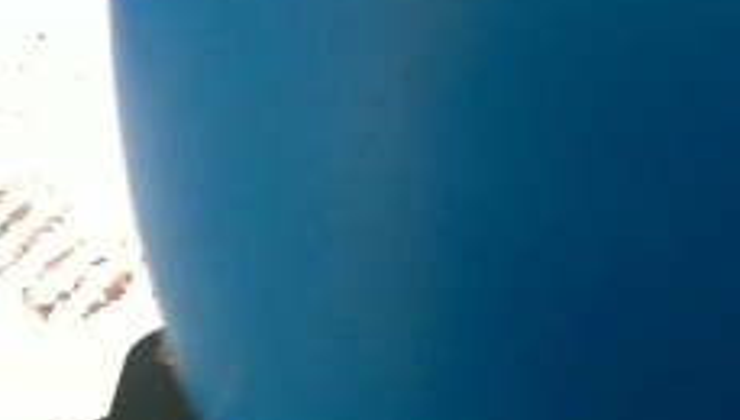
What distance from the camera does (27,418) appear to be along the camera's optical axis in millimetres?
187

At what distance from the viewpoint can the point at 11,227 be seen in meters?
0.225

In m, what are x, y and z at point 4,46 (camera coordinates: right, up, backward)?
(-0.133, 0.061, -0.278)

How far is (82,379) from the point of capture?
0.192m

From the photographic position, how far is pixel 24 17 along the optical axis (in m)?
0.288

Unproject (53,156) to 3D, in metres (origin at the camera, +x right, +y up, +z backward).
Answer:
(-0.100, 0.017, -0.241)

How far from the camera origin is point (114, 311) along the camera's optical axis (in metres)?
0.203

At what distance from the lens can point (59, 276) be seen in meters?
0.212

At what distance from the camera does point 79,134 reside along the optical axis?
24.7 centimetres

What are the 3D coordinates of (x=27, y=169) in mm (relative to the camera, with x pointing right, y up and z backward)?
(-106, 13, -239)

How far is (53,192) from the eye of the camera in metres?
0.232

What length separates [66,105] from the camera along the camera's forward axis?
25.6 cm

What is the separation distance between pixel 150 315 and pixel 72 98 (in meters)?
0.098
